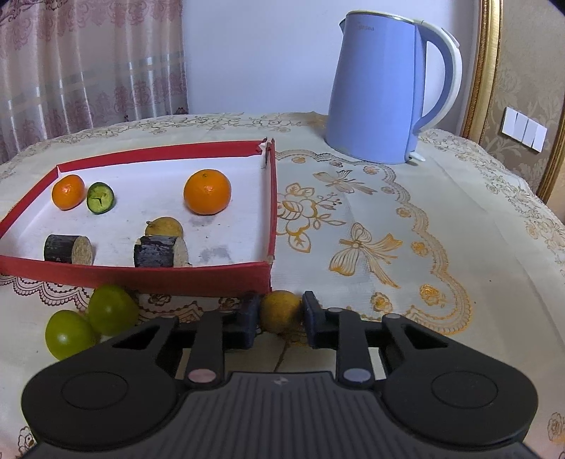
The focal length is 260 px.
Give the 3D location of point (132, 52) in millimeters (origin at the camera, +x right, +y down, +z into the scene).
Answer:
(-645, -801, 815)

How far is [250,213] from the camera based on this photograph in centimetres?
24.4

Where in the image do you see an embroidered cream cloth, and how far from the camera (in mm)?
(406,218), 254 mm

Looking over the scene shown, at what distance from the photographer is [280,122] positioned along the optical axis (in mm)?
483

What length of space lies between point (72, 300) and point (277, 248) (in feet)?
0.580

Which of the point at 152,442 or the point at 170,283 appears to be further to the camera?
the point at 170,283

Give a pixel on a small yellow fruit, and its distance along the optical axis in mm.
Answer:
(281, 310), 128 mm

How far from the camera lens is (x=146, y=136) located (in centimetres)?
43.1

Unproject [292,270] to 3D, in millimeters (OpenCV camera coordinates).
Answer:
(10, 27, 197)

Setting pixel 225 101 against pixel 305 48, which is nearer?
pixel 305 48

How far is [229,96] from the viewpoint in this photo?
3.523 feet

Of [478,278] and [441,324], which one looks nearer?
[441,324]

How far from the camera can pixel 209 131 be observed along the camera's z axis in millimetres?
434

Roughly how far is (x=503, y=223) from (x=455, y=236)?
0.395 ft

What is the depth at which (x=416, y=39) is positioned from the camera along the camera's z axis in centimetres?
25.1

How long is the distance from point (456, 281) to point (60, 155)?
67.3 cm

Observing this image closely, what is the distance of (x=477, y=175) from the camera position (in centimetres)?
37.6

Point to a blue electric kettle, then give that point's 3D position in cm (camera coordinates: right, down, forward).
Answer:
[385,88], at (14.5, -20.2, 30.3)

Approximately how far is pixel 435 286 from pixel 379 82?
0.277m

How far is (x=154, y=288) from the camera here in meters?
0.162
